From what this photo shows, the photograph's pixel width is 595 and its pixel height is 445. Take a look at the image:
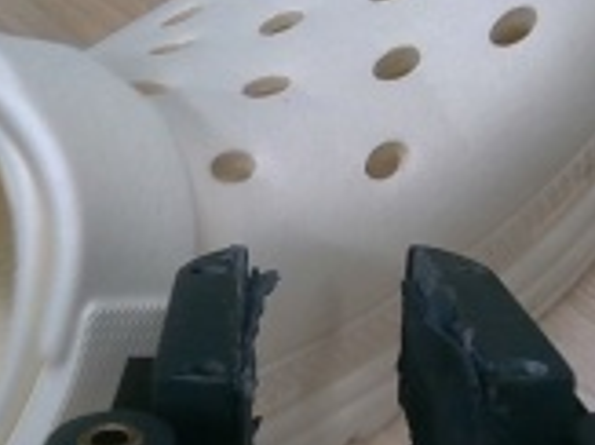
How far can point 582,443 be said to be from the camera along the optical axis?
71mm

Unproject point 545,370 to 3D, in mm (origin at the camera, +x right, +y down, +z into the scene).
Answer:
(23, 14, 74)

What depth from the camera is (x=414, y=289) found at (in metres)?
0.098

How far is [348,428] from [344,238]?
0.055m

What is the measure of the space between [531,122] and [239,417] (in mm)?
98

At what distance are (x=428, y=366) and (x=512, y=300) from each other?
0.012m

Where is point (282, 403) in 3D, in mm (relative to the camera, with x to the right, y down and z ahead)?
(-3, 34, 149)

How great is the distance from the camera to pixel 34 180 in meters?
0.098

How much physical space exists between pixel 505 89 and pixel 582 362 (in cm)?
6.6

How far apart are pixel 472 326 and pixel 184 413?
0.102 feet

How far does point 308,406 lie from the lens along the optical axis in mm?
155

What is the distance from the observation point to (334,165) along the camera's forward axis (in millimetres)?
132

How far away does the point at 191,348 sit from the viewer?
0.078 meters

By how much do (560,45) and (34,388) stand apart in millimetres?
116

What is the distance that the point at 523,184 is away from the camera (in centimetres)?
15.3

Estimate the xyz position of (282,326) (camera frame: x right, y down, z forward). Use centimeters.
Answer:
(-0.3, 1.8, 13.4)

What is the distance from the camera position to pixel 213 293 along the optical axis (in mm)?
90

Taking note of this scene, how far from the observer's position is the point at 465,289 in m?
0.091
